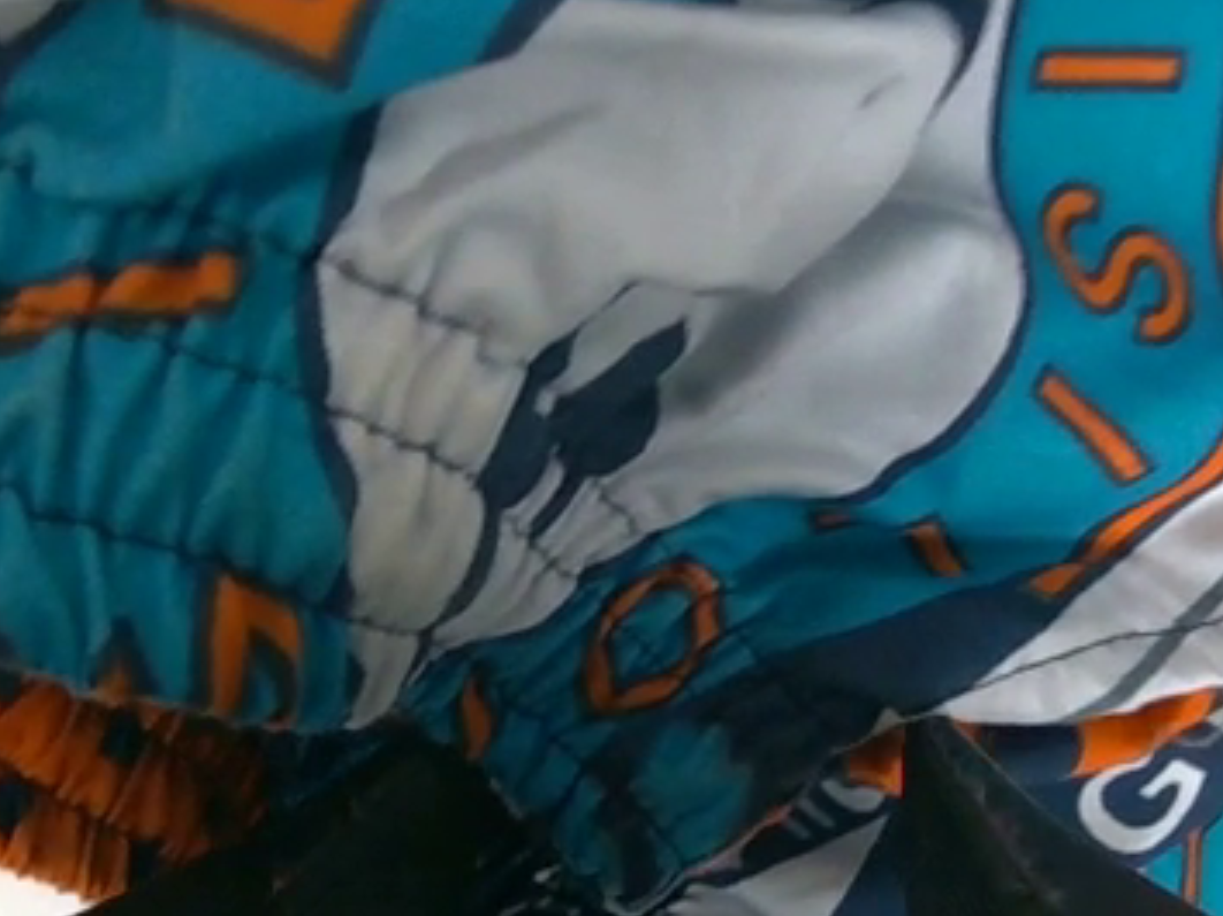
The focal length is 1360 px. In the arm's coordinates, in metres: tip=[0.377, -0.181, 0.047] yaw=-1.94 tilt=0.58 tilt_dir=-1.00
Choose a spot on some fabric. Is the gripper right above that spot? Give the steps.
Fabric: at (689, 267)
Going straight down, the gripper lands at: (684, 727)
Error right in the image ≈ -0.002 m
Error up in the image ≈ 0.053 m
Image right, in the arm's axes = (cos(yaw), sin(yaw)) = (cos(-1.94), sin(-1.94)) = (-0.361, -0.933)
Image up, in the arm's axes = (-sin(yaw), cos(yaw)) = (0.933, -0.361)
Move = error right × image right + error up × image up = -0.002 × (-0.361, -0.933) + 0.053 × (0.933, -0.361) = (0.050, -0.017) m
Target = tip + move = (0.377, -0.181) + (0.050, -0.017) = (0.427, -0.198) m
Distance to move = √(0.050² + (-0.017)²) = 0.053 m
Lined up (within 0.02 m)? 0.053 ≥ 0.02, so no
